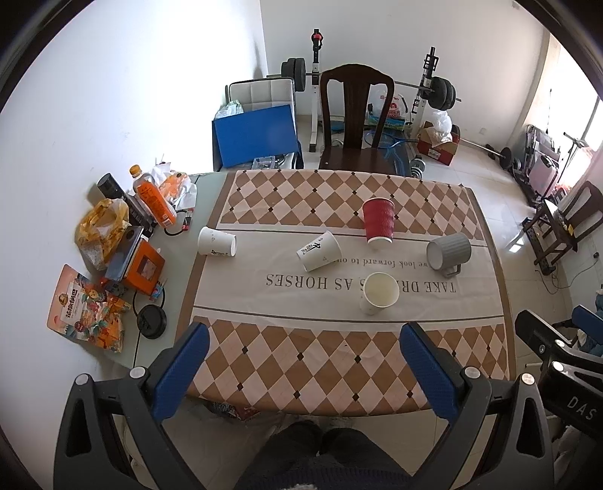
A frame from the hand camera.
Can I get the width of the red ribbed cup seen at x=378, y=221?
7.8 cm
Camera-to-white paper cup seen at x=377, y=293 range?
46.2 cm
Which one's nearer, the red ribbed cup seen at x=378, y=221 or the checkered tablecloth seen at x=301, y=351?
The checkered tablecloth
